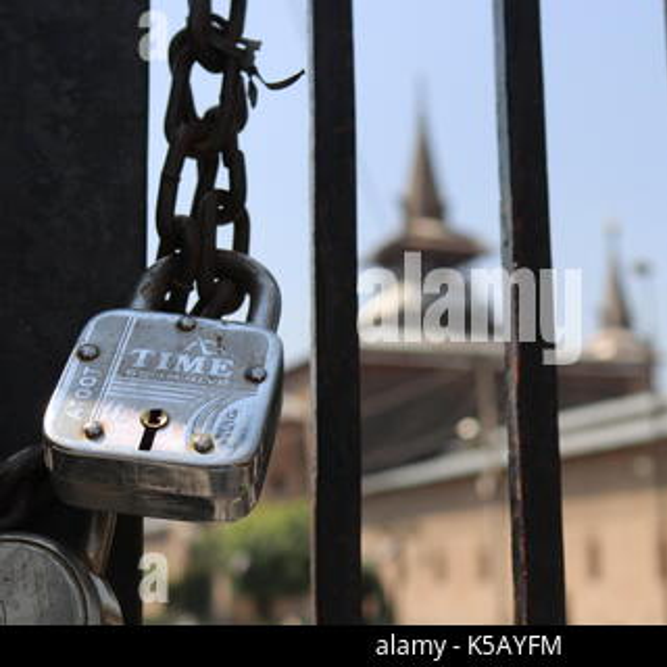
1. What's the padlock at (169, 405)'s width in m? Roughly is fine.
The width of the padlock at (169, 405) is 0.06 metres.
